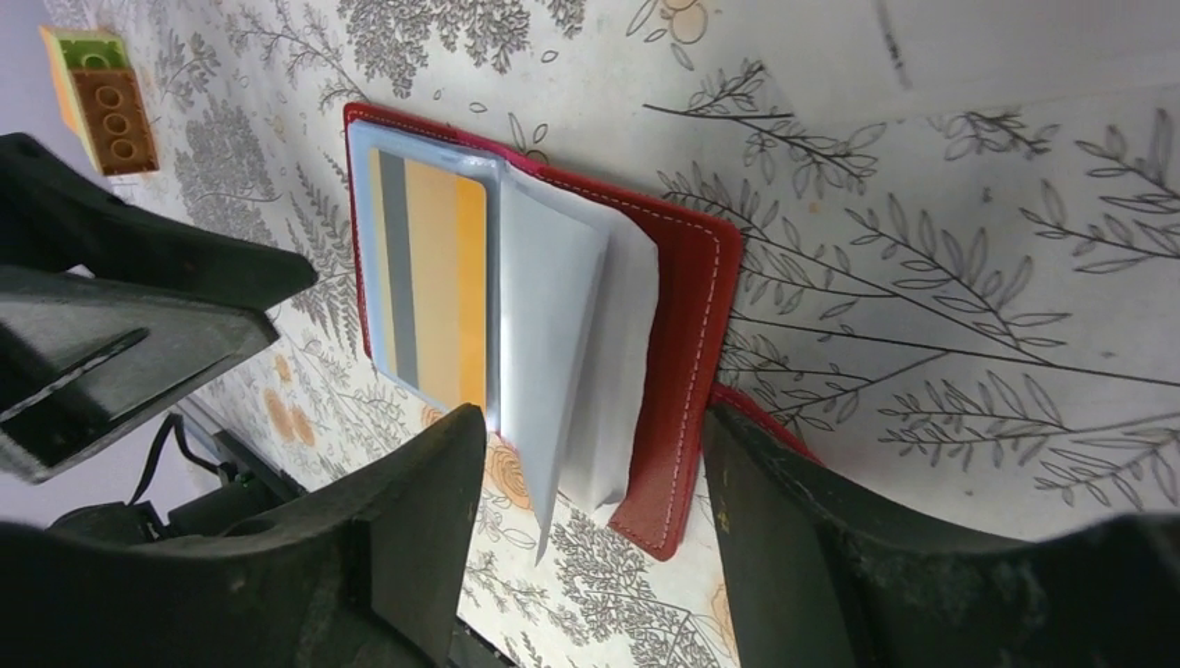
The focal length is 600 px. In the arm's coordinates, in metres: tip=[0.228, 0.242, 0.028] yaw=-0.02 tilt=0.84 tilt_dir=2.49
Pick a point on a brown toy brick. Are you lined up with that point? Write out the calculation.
Brown toy brick: at (120, 142)
Going straight down, the gripper lands at: (627, 394)
Error right in the picture ≈ -0.412 m
Error up in the picture ≈ 0.041 m
Picture right, in the arm's axes = (cos(yaw), sin(yaw)) = (cos(-0.02), sin(-0.02)) = (1.000, -0.020)
Picture up, in the arm's axes = (-sin(yaw), cos(yaw)) = (0.020, 1.000)
Move = error right × picture right + error up × picture up = -0.412 × (1.000, -0.020) + 0.041 × (0.020, 1.000) = (-0.411, 0.049) m
New position = tip + move = (0.228, 0.242) + (-0.411, 0.049) = (-0.183, 0.291) m
Distance to move = √((-0.411)² + 0.049²) = 0.414 m
Lined up (within 0.02 m)? 0.414 ≥ 0.02, so no
